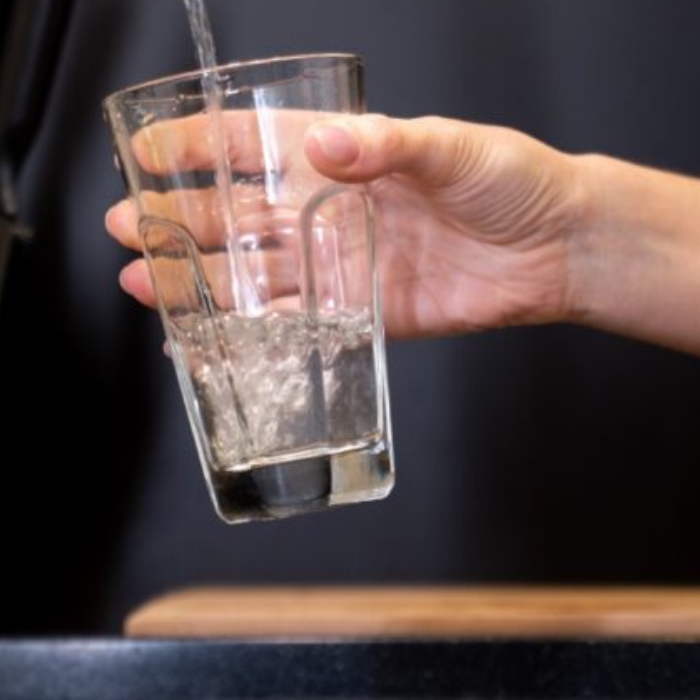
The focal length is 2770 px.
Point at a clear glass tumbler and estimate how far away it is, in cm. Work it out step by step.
Position in the image: (261, 281)
Opposite edges: (221, 69), (309, 510)
Apparent size = √((309 - 221)² + (510 - 69)²) = 450 px
Actual size ≈ 13.9 cm
Depth = focal length · actual size / apparent size = 2770 · 13.9 / 450 = 85.6 cm
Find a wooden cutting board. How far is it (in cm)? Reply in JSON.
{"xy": [605, 615], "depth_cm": 113.2}
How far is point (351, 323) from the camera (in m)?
0.86
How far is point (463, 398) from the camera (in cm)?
128.2
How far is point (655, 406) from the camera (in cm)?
129.5
